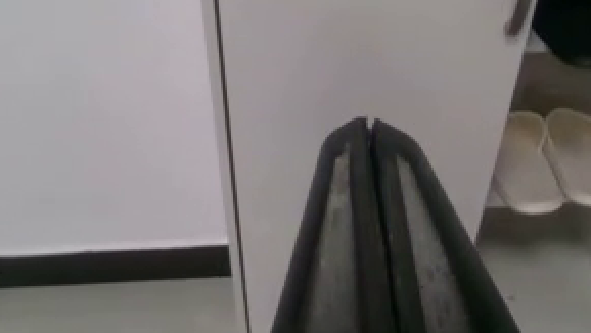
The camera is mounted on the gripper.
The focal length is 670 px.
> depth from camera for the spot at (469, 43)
It's 0.545 meters away.
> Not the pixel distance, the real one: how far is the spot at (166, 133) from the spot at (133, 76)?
Roughly 0.103 meters in a straight line.
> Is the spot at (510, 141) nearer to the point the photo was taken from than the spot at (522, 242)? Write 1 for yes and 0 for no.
1
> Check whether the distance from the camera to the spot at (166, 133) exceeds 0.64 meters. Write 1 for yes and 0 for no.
1
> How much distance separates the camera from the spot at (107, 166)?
I'd estimate 0.978 meters.
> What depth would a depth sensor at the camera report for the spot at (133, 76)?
Estimated at 0.878 meters.
